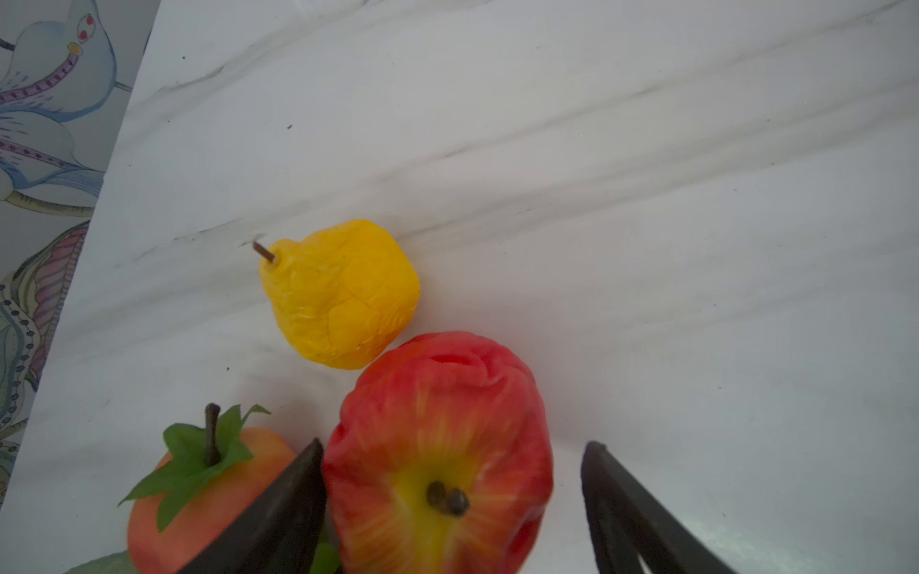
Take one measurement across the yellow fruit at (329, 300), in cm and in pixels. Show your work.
Physical span ≈ 5.1 cm
Endpoints: (277, 321), (413, 268)
Span in the image = √((413 - 277)² + (321 - 268)²) = 146 px
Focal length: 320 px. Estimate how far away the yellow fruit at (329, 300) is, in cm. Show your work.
Distance = focal length · physical span / span in the image = 320 · 5.1 / 146 = 11.2 cm
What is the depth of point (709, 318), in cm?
12.3
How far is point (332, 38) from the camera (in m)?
0.179
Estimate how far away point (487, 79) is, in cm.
15.6
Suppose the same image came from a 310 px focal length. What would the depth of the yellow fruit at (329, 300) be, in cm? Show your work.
Distance = focal length · physical span / span in the image = 310 · 5.1 / 146 = 10.8 cm
